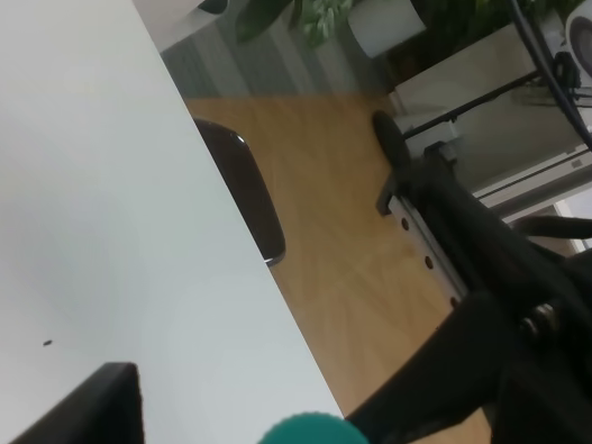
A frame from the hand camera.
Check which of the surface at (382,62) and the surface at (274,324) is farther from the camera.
surface at (382,62)
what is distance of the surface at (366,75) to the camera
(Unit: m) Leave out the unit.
3.88
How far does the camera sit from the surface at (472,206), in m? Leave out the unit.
0.21
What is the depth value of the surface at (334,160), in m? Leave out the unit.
3.01
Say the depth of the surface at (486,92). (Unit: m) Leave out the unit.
4.01
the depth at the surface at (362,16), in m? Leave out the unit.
3.91
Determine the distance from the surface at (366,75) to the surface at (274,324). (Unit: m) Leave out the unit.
3.45
